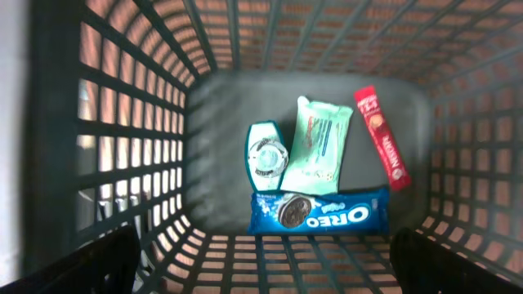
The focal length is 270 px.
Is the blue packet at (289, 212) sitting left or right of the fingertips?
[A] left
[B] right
B
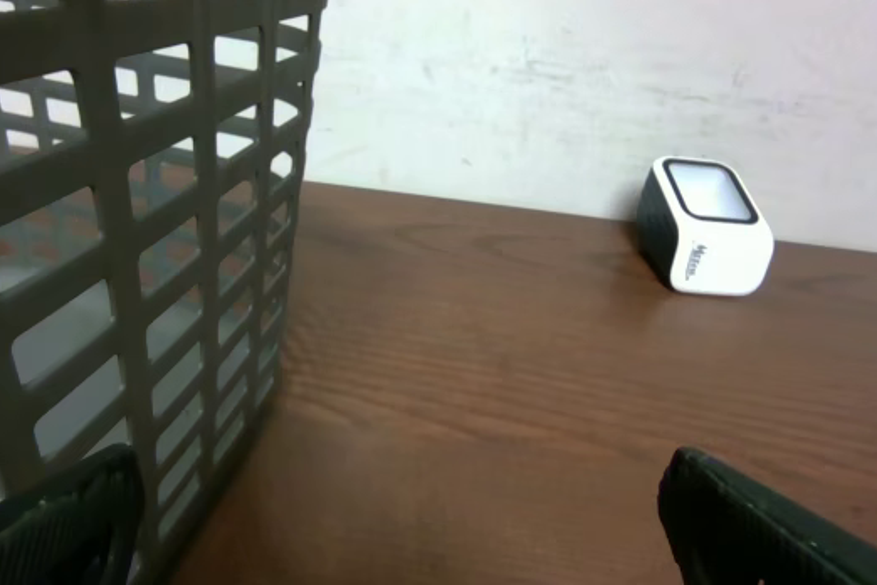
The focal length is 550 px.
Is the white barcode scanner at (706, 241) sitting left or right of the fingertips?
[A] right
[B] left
A
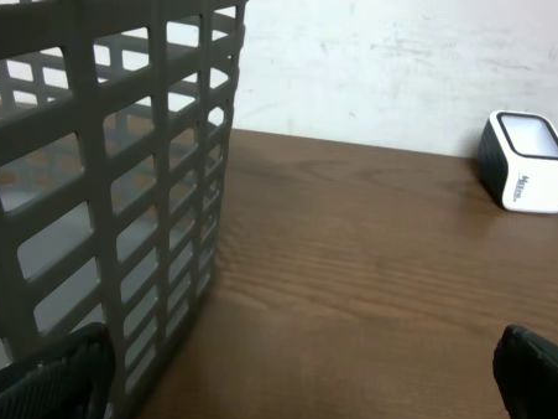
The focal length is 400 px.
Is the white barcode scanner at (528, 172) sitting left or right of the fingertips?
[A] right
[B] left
A
